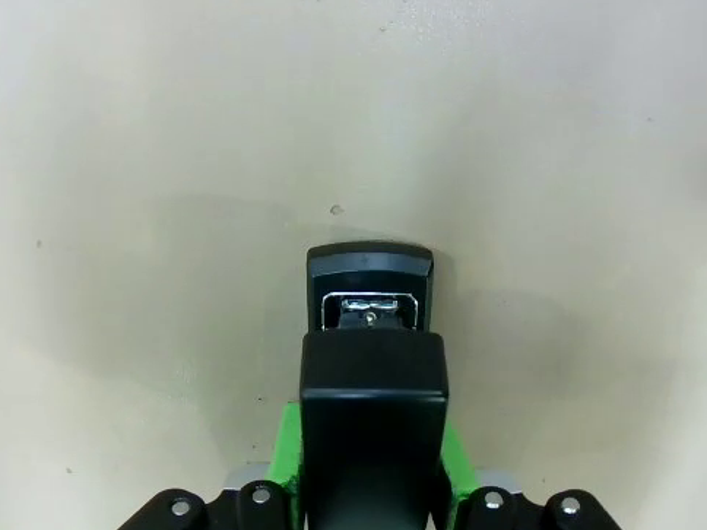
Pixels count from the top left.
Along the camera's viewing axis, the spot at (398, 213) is 133 mm out.
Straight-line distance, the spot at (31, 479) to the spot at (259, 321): 183 mm.
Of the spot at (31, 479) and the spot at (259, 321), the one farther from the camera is the spot at (31, 479).
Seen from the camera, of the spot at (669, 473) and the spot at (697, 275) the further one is the spot at (669, 473).
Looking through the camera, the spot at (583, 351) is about 134 mm away.
